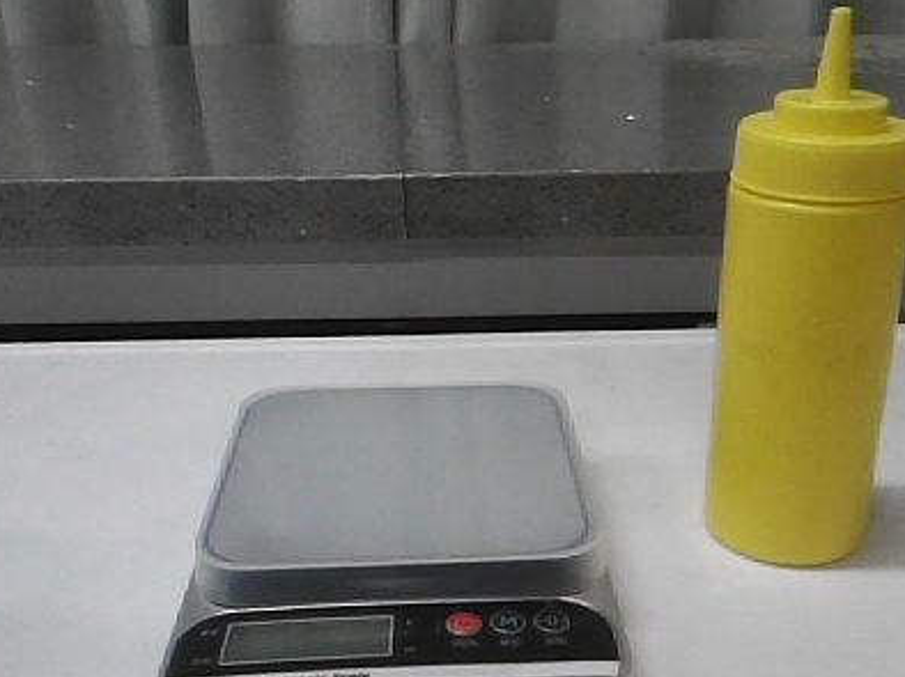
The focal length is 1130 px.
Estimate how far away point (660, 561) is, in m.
0.436
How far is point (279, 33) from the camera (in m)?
1.244
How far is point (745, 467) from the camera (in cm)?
42.8
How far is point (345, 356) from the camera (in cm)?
63.3
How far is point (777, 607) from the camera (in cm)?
40.7
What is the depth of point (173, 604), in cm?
41.5
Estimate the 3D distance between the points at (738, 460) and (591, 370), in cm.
18.8
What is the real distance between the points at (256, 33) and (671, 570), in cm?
97.2
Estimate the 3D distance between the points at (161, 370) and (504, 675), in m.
0.342
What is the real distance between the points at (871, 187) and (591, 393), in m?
0.228
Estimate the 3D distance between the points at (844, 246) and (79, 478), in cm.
33.9
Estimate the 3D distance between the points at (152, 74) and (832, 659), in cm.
108.4
